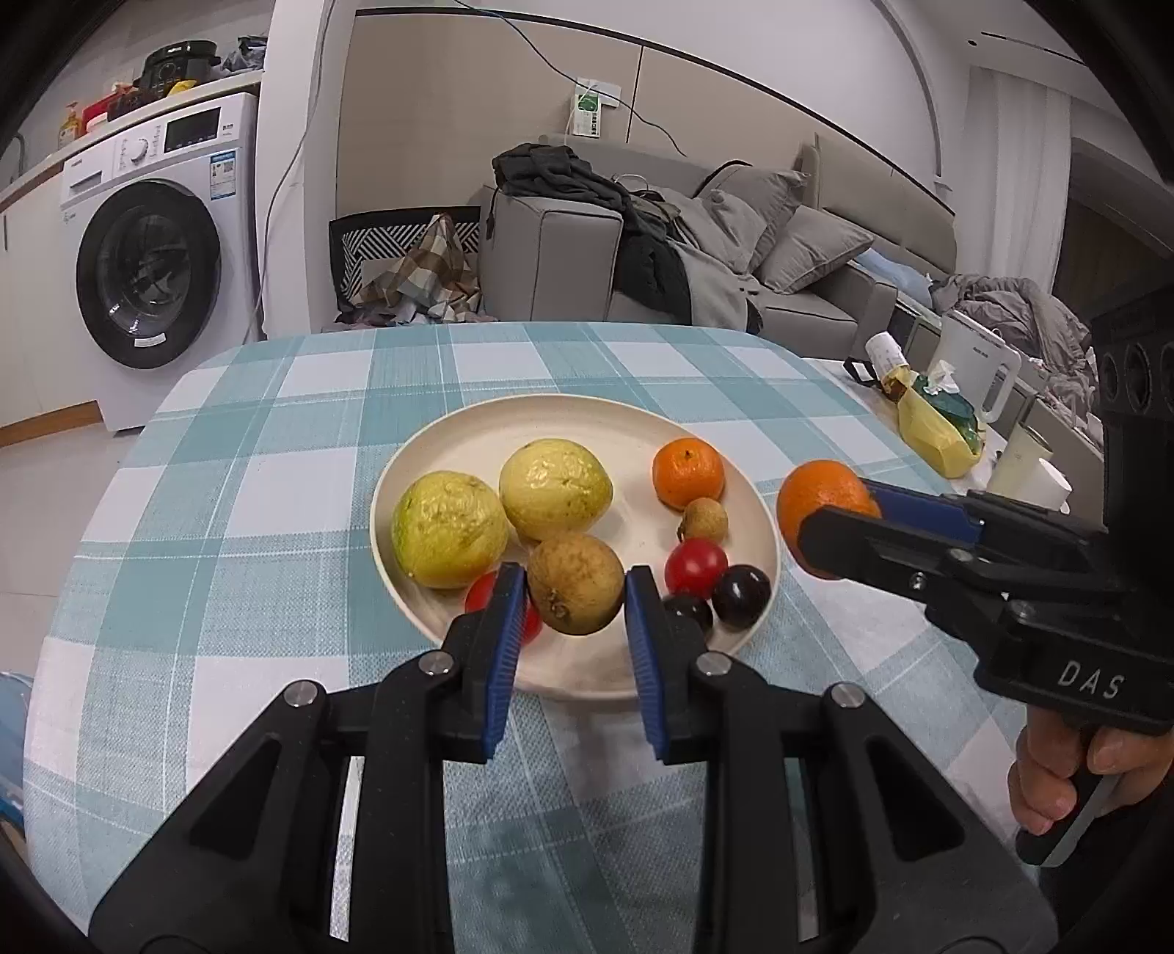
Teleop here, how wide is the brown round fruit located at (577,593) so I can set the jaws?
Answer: Around 2.5 cm, I'd say.
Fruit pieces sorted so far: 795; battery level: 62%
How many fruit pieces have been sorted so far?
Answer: 795 pieces
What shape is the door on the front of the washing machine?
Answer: Round
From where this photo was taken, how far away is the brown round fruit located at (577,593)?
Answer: It's 10.9 cm away.
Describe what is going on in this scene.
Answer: Two black grippers are each holding a piece of fruit near a cream plate with more fruit on it. The plate sits on a table with a blue and white checked cloth. Behind it are a grey sofa piled with clothes and cushions, and a white washing machine on the left.
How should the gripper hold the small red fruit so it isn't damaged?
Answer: Gently, with a light squeeze
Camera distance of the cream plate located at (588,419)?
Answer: 28.4 cm or so.
